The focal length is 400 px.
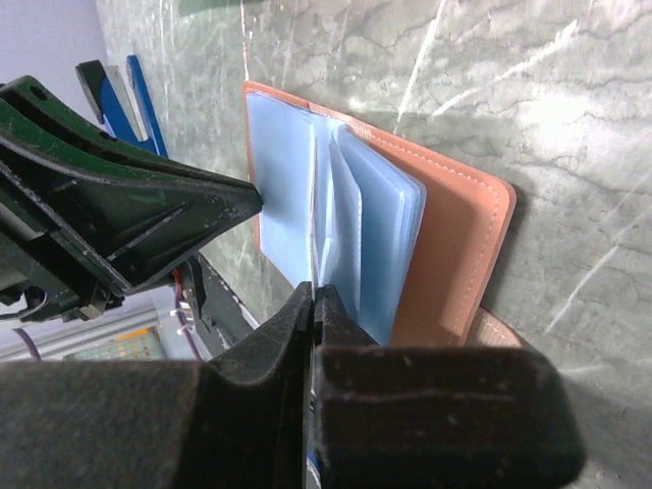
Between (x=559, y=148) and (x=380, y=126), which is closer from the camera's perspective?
(x=559, y=148)

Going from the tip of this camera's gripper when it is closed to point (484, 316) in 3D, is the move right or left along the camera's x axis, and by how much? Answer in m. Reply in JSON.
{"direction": "right", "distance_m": 0.050}

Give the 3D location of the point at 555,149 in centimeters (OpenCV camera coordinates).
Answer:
(5.4, -2.2, 9.6)

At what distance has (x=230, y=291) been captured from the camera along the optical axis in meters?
0.346

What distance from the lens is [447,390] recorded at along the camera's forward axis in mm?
32

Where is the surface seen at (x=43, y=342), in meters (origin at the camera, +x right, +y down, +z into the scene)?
(-0.528, 0.184, 0.720)

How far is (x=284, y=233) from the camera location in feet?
0.694

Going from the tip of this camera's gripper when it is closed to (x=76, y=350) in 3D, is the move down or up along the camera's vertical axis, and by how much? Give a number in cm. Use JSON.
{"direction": "down", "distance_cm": 19.3}

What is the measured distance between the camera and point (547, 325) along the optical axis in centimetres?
10.9

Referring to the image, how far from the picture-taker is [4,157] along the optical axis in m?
0.149

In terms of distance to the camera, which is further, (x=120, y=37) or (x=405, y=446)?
(x=120, y=37)

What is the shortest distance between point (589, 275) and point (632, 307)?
1.1 cm

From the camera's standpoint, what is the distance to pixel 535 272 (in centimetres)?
10.8

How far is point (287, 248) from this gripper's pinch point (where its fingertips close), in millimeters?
69

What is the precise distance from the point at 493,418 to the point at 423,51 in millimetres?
117

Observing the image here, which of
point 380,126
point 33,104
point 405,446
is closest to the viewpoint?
point 405,446

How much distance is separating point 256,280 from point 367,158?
176 millimetres

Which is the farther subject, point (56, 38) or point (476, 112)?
point (56, 38)

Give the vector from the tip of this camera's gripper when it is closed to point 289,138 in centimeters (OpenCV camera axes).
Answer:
(-1.7, -6.4, 3.1)

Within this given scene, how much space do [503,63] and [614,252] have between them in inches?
2.10

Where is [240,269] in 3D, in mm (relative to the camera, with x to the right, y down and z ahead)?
(-72, 22, 310)

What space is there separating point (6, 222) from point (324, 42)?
146mm

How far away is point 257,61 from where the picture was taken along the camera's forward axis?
21.0 centimetres

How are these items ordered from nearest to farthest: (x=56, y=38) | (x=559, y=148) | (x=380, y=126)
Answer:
(x=559, y=148), (x=380, y=126), (x=56, y=38)

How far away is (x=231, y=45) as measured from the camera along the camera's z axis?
231mm

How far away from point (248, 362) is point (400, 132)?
0.094 meters

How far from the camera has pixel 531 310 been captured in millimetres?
112
